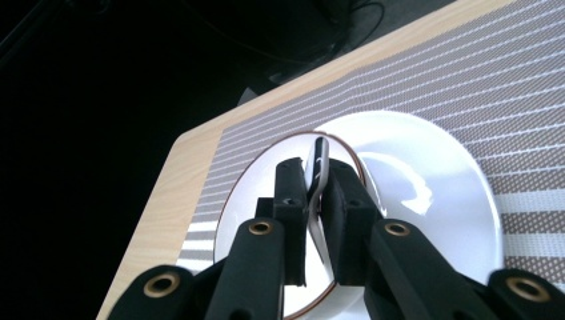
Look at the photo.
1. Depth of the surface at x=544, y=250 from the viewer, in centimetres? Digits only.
13.8
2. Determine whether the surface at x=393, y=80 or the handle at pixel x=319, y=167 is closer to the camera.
handle at pixel x=319, y=167
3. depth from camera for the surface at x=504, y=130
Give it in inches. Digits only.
6.9
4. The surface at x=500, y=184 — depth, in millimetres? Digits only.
163
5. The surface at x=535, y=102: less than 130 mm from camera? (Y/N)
N
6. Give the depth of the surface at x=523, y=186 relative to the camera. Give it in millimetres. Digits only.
156
